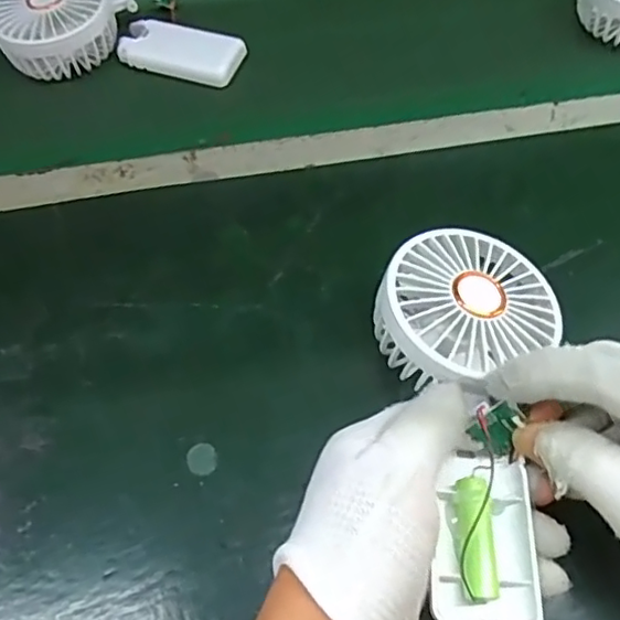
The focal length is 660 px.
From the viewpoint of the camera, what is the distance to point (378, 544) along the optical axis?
0.232 metres

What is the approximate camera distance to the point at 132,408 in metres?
0.352

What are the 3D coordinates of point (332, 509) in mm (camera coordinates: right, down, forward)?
(8, 75, 246)

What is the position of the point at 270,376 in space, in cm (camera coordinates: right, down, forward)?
(-2.1, 3.7, 36.1)

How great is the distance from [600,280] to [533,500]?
0.474 feet

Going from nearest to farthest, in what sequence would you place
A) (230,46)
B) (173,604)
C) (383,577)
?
(383,577) → (173,604) → (230,46)

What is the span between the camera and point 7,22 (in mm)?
472

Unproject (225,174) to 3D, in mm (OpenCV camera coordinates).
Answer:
(-55, -88, 426)

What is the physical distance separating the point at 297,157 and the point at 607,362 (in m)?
0.247

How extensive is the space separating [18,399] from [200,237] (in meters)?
0.139

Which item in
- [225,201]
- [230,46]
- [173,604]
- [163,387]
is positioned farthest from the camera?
[230,46]

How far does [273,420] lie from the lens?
13.77 inches

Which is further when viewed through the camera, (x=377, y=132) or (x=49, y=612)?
(x=377, y=132)

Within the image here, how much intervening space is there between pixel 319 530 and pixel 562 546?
0.110 meters

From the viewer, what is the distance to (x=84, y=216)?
1.368 feet

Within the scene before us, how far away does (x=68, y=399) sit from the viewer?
0.359 meters

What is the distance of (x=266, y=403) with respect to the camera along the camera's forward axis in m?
0.354

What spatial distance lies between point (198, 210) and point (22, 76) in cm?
20.1

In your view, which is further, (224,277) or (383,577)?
(224,277)

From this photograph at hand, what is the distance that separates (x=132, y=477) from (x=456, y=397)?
170mm

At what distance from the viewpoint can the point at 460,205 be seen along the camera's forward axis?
0.400 metres

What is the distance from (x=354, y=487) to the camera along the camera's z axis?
24.8 centimetres

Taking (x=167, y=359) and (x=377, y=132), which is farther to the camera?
(x=377, y=132)
